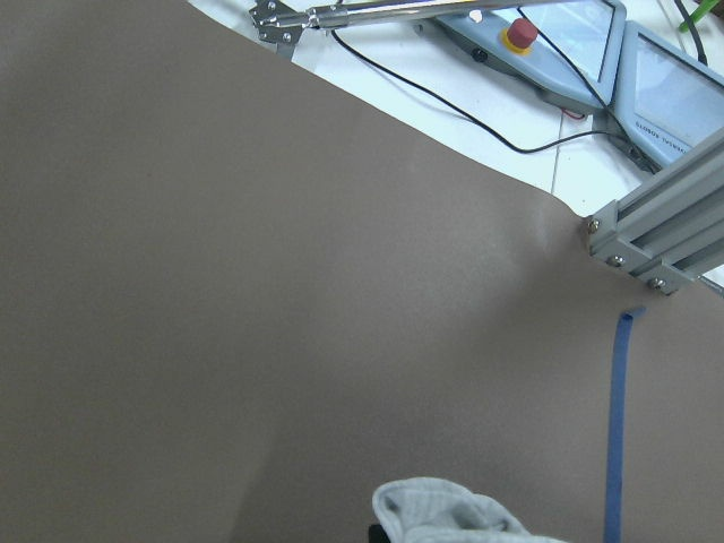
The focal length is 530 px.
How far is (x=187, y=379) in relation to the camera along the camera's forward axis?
0.22 meters

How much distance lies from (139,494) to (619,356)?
254 mm

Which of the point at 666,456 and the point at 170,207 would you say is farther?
the point at 666,456

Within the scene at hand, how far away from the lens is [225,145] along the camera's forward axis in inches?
10.73

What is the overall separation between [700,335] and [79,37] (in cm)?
39.4

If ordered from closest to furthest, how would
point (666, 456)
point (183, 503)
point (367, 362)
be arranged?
point (183, 503) < point (367, 362) < point (666, 456)

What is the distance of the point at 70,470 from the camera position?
0.637 ft

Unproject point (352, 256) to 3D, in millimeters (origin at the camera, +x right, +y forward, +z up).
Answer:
(-5, 269, 9)

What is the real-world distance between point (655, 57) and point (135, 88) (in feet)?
2.02

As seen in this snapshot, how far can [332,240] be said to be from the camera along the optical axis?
0.883ft

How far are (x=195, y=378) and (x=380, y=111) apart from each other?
0.19 m

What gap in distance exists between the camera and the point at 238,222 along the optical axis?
0.26 meters

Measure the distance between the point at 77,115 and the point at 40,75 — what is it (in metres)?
0.03

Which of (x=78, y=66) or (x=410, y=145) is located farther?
(x=410, y=145)

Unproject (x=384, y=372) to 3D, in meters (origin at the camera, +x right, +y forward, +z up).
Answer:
(0.010, 0.249, -0.046)

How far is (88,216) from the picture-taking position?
23.4cm

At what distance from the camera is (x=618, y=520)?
261mm

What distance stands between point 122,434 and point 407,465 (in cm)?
11.9

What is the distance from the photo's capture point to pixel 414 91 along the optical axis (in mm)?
496

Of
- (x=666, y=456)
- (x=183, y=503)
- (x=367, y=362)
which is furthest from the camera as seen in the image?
(x=666, y=456)

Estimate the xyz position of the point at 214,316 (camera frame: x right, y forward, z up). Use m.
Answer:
(-0.066, 0.234, -0.018)

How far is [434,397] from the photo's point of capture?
25.2cm
